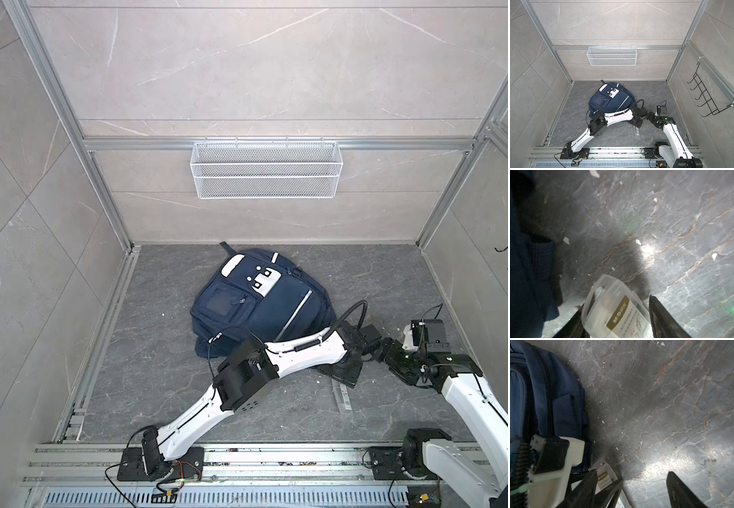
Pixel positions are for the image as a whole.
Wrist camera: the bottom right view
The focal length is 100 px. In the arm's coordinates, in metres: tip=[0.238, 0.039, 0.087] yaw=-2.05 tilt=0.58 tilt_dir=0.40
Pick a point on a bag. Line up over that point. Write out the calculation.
Bag: pixel (541, 390)
Going straight down, the gripper lands at: (652, 446)
Error right in the picture ≈ -0.174 m
Error up in the picture ≈ 0.085 m
Picture right, in the arm's axes = (cos(yaw), sin(yaw)) = (cos(-2.05), sin(-2.05)) = (-0.461, -0.887)
Picture up, in the arm's axes = (-sin(yaw), cos(yaw)) = (0.887, -0.461)
Move = error right * picture right + error up * picture up = -0.174 * (-0.461, -0.887) + 0.085 * (0.887, -0.461) = (0.156, 0.115) m
Goal = tip + move = (0.238, 0.039) + (0.156, 0.115) = (0.394, 0.154) m
Distance to move = sqrt(0.156^2 + 0.115^2) = 0.194 m
Lined up to begin with (within 0.02 m)? 0.194 >= 0.02, so no
